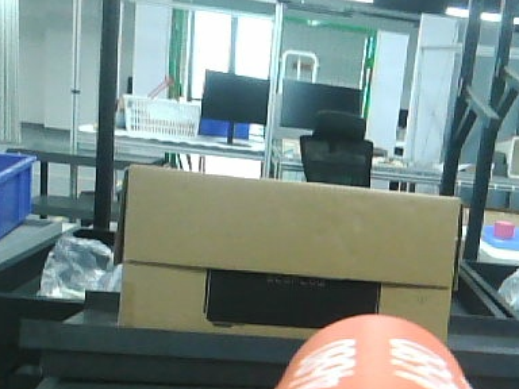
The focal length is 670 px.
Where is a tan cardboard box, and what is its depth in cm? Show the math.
Location: (234, 255)
Endpoints: (125, 245), (454, 269)
Apparent size = sqrt((454 - 125)**2 + (269 - 245)**2) = 330 px
Real size ~ 44.8 cm
Depth = focal length * real size / apparent size = 670 * 44.8 / 330 = 91.0 cm
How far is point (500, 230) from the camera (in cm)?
229.3
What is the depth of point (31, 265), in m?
1.42
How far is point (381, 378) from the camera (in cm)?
10.0
